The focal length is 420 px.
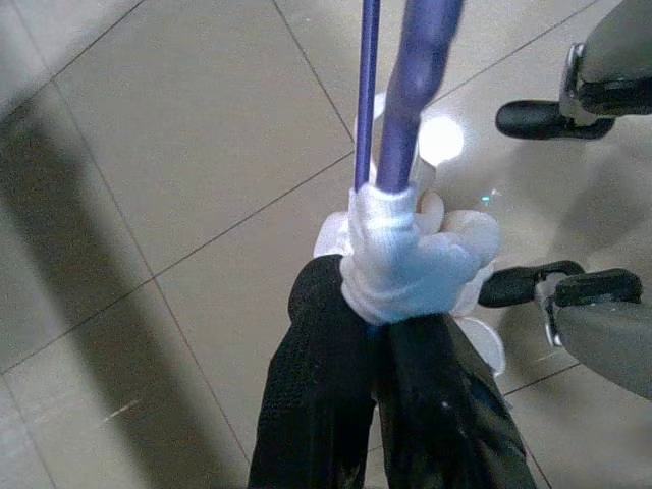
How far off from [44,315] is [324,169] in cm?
78.7

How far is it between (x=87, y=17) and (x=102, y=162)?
1.100 feet

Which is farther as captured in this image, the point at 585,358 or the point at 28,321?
the point at 28,321

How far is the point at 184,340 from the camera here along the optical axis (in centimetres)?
94.3

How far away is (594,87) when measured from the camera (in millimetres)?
418

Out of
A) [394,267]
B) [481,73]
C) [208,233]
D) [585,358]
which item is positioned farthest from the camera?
[208,233]

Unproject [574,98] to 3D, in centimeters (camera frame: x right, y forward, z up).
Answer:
(28.2, 46.6, 17.2)

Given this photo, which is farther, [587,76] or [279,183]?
[279,183]

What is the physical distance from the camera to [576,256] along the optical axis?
0.724 m

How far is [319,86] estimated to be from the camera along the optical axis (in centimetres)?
82.6

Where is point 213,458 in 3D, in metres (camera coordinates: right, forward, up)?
(-0.262, 0.941, -0.484)

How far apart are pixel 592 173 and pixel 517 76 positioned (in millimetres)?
213

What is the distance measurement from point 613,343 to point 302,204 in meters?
0.611

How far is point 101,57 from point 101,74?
0.039 m

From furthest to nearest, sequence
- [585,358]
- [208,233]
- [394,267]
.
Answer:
[208,233], [585,358], [394,267]

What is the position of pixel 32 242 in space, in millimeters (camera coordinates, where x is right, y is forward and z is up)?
(-729, 1009, 13)

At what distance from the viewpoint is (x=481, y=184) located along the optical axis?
2.446ft

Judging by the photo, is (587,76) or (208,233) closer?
(587,76)

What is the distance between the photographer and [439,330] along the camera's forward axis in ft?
0.205

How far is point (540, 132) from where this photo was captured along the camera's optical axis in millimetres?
697

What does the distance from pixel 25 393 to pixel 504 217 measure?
1.201 m

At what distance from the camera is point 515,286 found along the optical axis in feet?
2.341

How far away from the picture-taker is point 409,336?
2.43 inches
